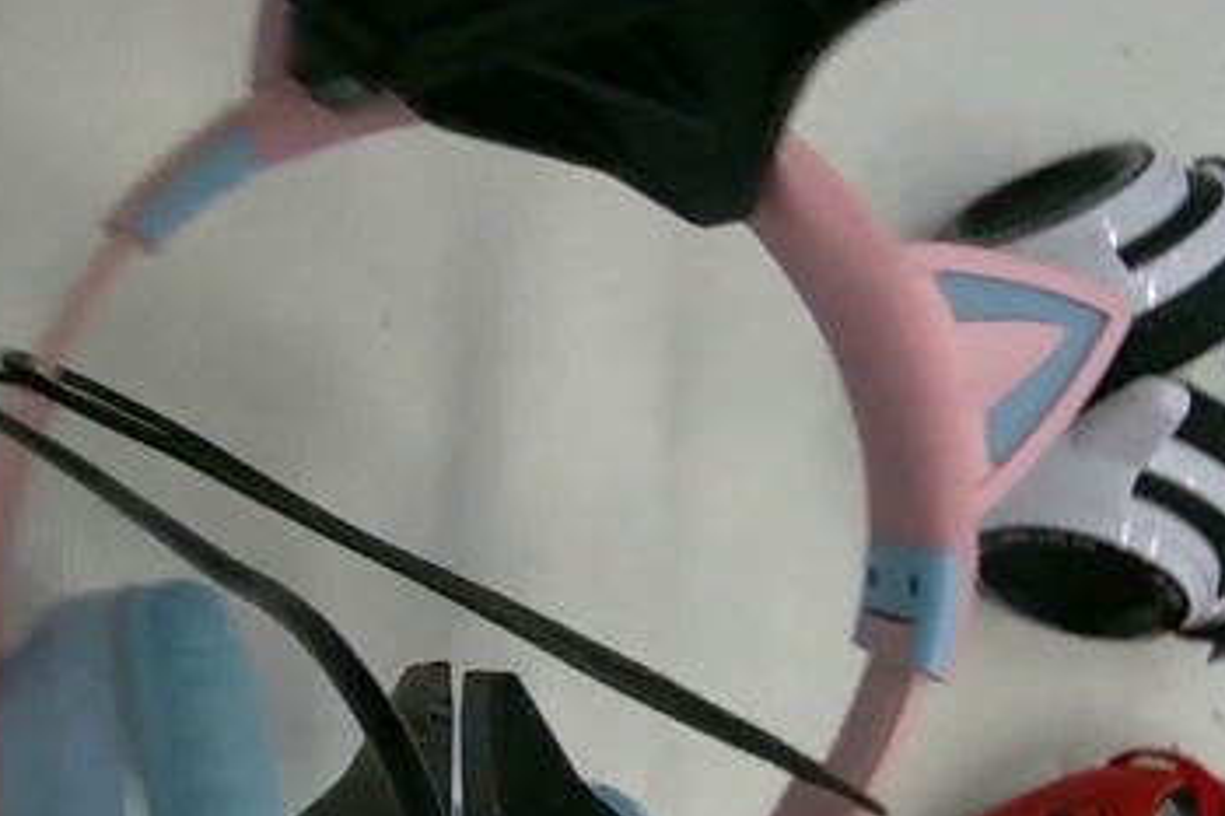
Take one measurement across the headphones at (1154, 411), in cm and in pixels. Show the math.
Real size ≈ 14.4 cm
Edges: (1128, 143), (1177, 631)
Size in pixels = √((1177 - 1128)² + (631 - 143)²) = 490 px
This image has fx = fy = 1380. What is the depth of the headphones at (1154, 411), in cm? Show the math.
Depth = focal length · real size / size in pixels = 1380 · 14.4 / 490 = 40.6 cm
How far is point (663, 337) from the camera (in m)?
0.410
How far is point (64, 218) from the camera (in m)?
0.334
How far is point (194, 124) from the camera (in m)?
0.349
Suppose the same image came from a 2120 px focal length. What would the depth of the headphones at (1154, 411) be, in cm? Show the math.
Depth = focal length · real size / size in pixels = 2120 · 14.4 / 490 = 62.3 cm
